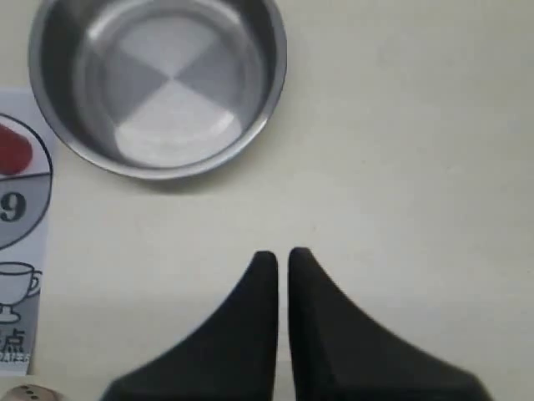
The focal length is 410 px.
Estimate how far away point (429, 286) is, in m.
0.318
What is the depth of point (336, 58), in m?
0.345
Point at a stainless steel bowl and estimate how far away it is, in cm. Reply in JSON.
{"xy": [158, 76], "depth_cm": 33.7}
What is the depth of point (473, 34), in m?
0.352
